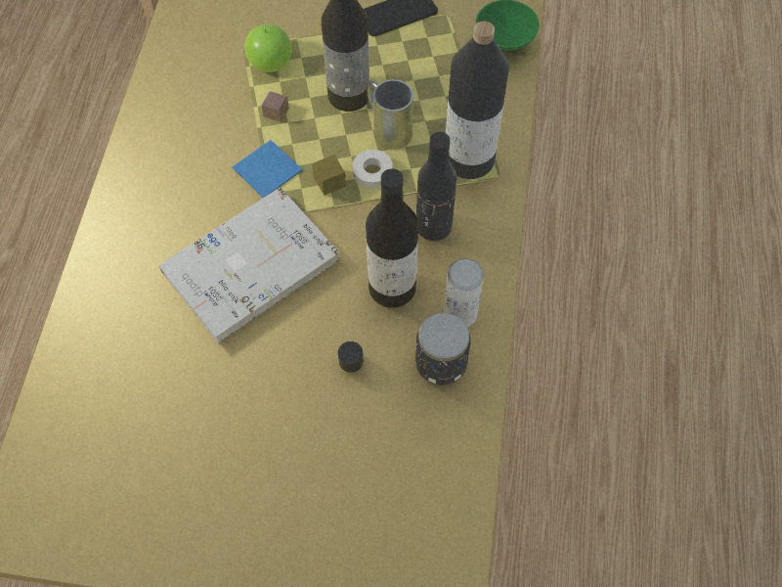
### Depth to the bottle at <476, 103>, please. (in metres) Roughly is fine. Reply in plain English.
It's about 1.5 meters away.

### How much distance separates the camera from the can at <463, 290>? (in metres) Roughly is fine. Reply in plain English.
Its depth is about 1.4 meters.

### What's the length of the vector from the block at <328, 174> to the spot at pixel <521, 355>? (in metres) Roughly is fine. Reply in plain English.
Approximately 0.9 meters.

### Could you estimate how far the spot at pixel <207, 306> is from the camera? (in metres) Roughly is fine. Reply in plain English.
I'd say 1.5 meters.

### How far away does the block at <328, 174> sit from the point where this was shot? (in metres) Roughly is fine. Reply in plain English.
Roughly 1.6 meters.

### What's the distance from my viewpoint to the spot at pixel <265, 303>? (in metres) Roughly is fine. Reply in plain English.
Its depth is about 1.5 meters.

### Checking: how far is the spot at pixel <361, 174> from my camera right now? (in metres) Roughly is fine. Reply in plain English.
It's 1.6 meters away.

### Of the spot at pixel <315, 171> and the spot at pixel <521, 355>, which one is farther from the camera? Reply in plain English.
It would be the spot at pixel <521, 355>.

